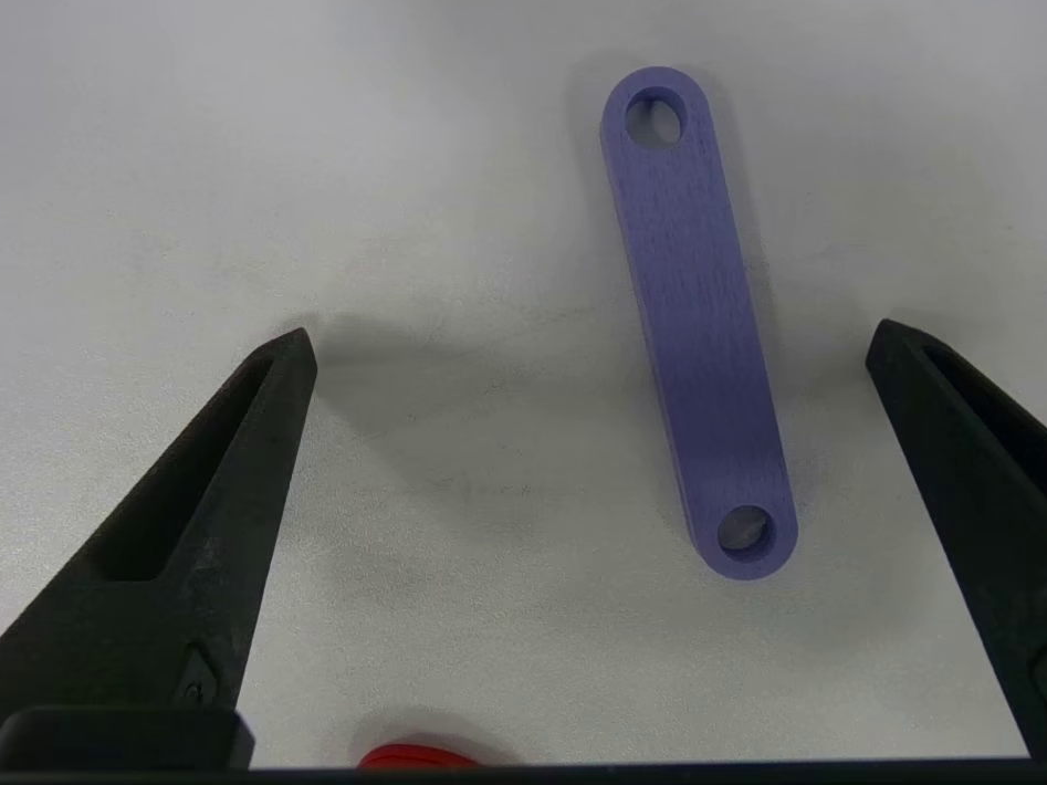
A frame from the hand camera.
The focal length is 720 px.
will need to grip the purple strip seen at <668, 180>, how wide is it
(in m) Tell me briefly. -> The breadth of the purple strip seen at <668, 180> is about 0.018 metres.
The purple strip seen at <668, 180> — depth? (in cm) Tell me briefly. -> The purple strip seen at <668, 180> lies at roughly 11.9 centimetres from the camera.
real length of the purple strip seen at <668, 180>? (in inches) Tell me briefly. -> The overall length of the purple strip seen at <668, 180> works out to 3.4 inches.
